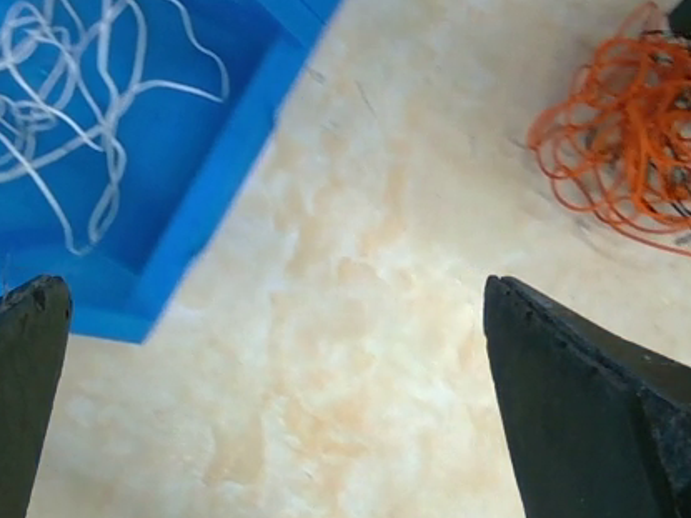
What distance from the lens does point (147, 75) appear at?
0.33 m

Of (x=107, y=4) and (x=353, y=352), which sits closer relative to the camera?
(x=107, y=4)

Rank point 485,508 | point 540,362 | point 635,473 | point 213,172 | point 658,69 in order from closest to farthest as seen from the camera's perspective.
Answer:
1. point 635,473
2. point 540,362
3. point 213,172
4. point 658,69
5. point 485,508

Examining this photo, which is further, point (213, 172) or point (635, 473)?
point (213, 172)

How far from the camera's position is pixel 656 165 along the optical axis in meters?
0.33

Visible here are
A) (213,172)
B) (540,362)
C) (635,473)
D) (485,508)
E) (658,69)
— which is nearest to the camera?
(635,473)

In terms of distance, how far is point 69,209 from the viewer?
33.3 cm

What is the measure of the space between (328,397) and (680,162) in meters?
0.19

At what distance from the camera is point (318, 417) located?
35.7 cm

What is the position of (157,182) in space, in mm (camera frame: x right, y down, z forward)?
(-91, -37, 339)

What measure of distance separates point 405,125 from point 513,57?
61 millimetres

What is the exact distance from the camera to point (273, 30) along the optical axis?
282 millimetres

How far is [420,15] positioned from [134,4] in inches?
5.42

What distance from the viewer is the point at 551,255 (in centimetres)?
35.6

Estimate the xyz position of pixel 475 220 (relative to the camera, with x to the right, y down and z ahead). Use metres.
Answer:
(0.061, -0.019, 0.353)

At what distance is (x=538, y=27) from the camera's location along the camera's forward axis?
0.35 m

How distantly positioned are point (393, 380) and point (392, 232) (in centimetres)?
7.2

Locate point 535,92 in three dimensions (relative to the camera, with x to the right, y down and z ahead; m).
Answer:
(0.090, -0.080, 0.349)

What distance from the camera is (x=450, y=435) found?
1.185 feet

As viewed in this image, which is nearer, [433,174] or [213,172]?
[213,172]

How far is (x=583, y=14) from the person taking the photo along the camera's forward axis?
0.35 meters

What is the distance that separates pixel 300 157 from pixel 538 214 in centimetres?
11.7

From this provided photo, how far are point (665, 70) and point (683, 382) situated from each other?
270mm
